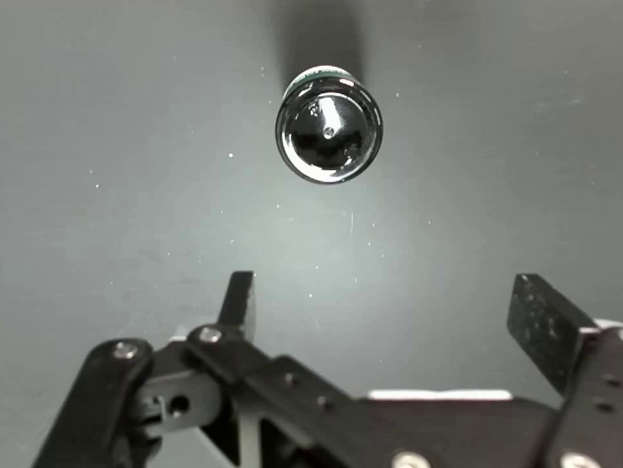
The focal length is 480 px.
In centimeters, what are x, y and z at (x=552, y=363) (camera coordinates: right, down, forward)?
(6.8, 3.7, 13.7)

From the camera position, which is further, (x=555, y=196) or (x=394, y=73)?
(x=555, y=196)

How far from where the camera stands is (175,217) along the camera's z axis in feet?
1.388

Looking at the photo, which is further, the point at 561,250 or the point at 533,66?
the point at 561,250

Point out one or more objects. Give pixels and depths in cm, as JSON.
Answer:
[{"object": "bottle", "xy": [329, 132], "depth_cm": 28.7}]

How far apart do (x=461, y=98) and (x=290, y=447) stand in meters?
0.356

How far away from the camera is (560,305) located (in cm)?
13.5

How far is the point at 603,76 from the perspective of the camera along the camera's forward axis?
385 millimetres

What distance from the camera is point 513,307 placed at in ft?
0.519

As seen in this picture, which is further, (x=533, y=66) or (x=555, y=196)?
(x=555, y=196)

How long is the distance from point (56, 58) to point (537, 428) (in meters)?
0.409

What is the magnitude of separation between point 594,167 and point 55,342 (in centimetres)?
53.2

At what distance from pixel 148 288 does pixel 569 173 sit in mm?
394

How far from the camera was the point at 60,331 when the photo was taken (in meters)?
0.470

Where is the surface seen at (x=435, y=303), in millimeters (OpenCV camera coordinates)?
(120, 67, 465)

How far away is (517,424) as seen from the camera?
0.295 ft

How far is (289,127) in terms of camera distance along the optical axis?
286mm

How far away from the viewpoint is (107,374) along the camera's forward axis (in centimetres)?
9.7
